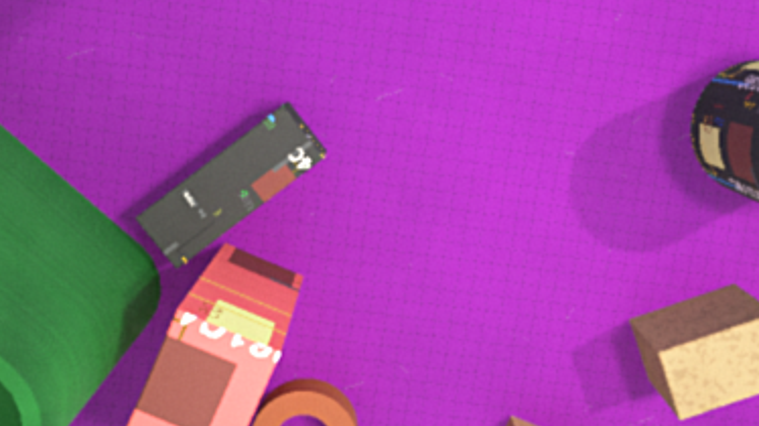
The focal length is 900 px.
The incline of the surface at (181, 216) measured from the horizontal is 0°.
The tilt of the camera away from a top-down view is 12°.
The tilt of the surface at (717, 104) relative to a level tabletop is 90°.
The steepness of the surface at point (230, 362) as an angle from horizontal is 0°.
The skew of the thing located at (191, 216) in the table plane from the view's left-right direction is 37°.
